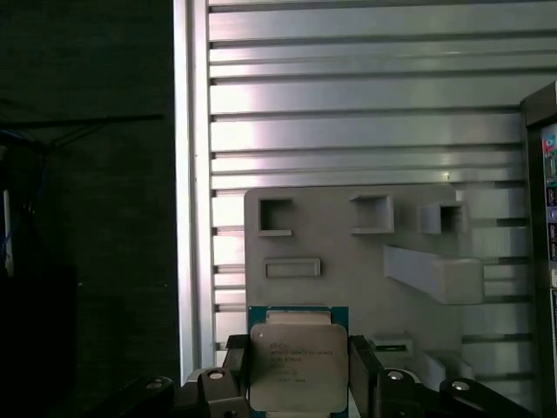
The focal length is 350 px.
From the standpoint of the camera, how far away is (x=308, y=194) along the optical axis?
35.6 centimetres

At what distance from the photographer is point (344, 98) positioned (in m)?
0.36

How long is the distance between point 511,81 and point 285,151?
0.25 metres

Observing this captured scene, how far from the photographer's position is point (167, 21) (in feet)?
4.07

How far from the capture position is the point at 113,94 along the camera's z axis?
1.24 metres

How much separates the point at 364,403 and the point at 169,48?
1.36 meters

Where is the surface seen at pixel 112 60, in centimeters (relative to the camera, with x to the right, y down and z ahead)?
(-59.7, -55.3, 124.5)

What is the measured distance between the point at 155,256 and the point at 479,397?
3.960 ft

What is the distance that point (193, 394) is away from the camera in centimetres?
10.6

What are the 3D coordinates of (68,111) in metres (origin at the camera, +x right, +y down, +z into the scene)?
(-0.756, -0.365, 1.241)

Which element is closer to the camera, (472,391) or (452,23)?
(472,391)

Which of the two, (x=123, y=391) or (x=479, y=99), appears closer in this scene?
(x=123, y=391)

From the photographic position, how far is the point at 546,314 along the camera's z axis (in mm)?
336

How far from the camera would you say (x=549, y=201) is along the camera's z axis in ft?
1.10

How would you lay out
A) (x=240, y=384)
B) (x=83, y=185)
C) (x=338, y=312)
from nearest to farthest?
(x=240, y=384)
(x=338, y=312)
(x=83, y=185)

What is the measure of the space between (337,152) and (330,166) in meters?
0.02

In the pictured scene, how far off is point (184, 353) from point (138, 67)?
1177mm

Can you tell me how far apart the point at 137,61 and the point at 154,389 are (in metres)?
1.37

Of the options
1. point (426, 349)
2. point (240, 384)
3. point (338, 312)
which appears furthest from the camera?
point (426, 349)

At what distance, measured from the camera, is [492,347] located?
0.35 meters

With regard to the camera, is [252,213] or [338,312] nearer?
[338,312]

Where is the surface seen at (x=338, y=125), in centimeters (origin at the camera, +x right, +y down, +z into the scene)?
(6.5, -9.1, 36.4)

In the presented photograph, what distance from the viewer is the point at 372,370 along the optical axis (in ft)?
0.40
